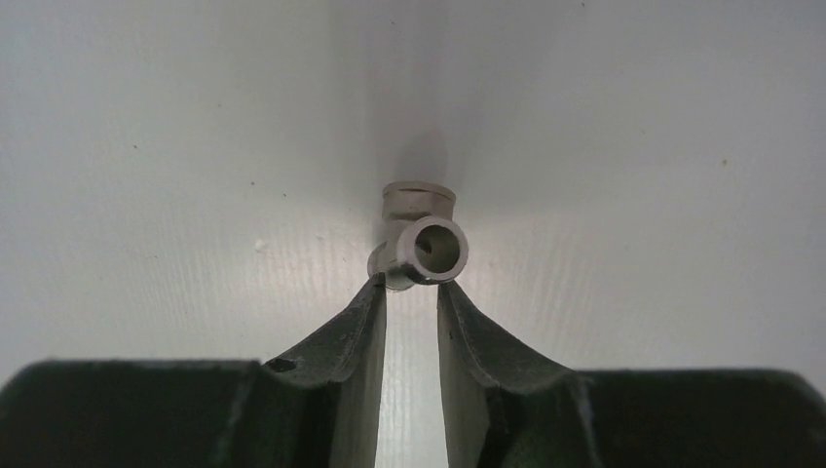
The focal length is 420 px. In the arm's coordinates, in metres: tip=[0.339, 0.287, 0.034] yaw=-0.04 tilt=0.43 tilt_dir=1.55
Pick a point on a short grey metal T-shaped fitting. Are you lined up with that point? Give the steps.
Short grey metal T-shaped fitting: pixel (419, 245)
Going straight down, the gripper lands at: (412, 281)
Offset right in the image ≈ 0.002 m
Offset up in the image ≈ 0.018 m
Image right, in the arm's axes = (cos(yaw), sin(yaw)) = (cos(-0.04), sin(-0.04)) = (0.999, -0.040)
Image up, in the arm's axes = (-sin(yaw), cos(yaw)) = (0.040, 0.999)
Move = offset right × image right + offset up × image up = 0.002 × (0.999, -0.040) + 0.018 × (0.040, 0.999) = (0.003, 0.018) m
Target = tip + move = (0.339, 0.287) + (0.003, 0.018) = (0.342, 0.305) m
Length of the move = √(0.003² + 0.018²) = 0.018 m
Lined up (within 0.02 m)? 0.018 < 0.02, so yes
